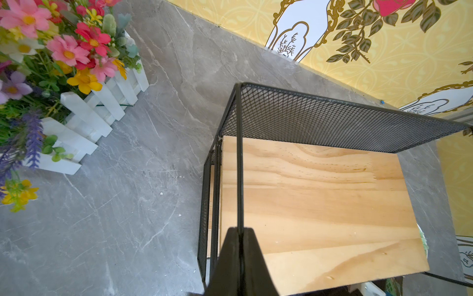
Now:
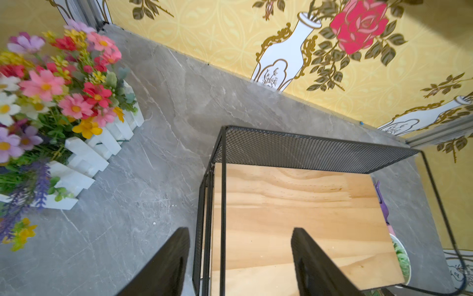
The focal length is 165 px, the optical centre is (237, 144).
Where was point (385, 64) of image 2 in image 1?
[424, 30]
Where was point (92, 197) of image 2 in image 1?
[96, 163]
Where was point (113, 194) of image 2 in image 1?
[118, 161]
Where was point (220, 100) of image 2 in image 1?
[231, 67]
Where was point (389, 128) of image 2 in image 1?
[412, 108]
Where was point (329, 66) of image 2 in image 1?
[357, 32]
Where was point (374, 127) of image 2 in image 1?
[395, 107]
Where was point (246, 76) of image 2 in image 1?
[260, 43]
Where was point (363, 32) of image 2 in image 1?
out of view
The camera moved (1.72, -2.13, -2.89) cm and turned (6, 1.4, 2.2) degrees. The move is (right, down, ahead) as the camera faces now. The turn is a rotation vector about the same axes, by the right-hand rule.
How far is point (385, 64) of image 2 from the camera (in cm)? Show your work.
Match in image 1: (424, 30)
Lens distortion: small, but non-square pixels can throw off triangulation
Depth by eye ~ 45.8 cm
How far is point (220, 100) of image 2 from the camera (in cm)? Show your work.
Match in image 1: (231, 67)
Lens distortion: small, but non-square pixels can throw off triangulation
Depth by eye ~ 47.8 cm
